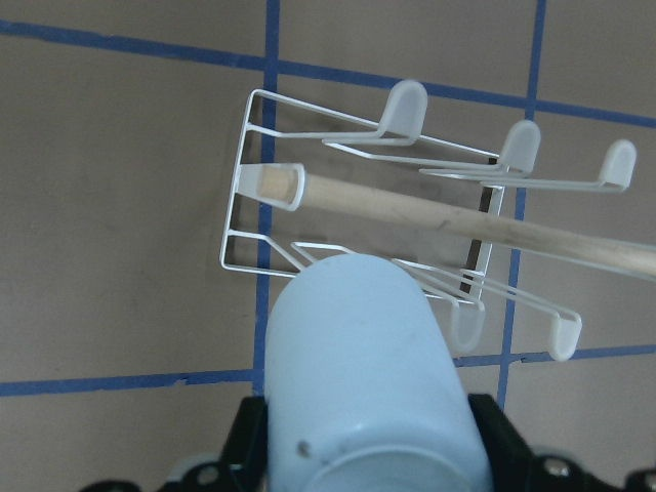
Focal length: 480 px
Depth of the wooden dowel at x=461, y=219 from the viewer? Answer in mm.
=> Roughly 216 millimeters from the viewpoint.
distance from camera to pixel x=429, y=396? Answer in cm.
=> 12.0 centimeters.
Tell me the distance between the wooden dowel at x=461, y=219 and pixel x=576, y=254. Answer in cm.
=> I'd say 7.0 centimeters.
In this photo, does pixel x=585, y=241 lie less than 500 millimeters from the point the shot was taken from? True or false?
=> true
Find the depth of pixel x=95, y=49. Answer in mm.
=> 315 millimeters or so.
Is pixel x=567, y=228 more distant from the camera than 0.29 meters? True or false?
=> true
